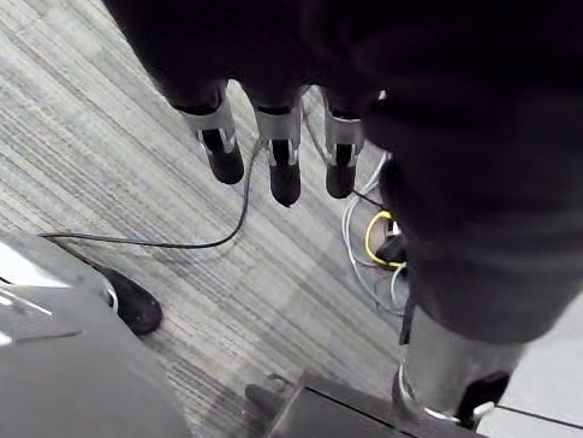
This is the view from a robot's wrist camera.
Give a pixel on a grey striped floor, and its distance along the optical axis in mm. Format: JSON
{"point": [45, 119], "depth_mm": 587}
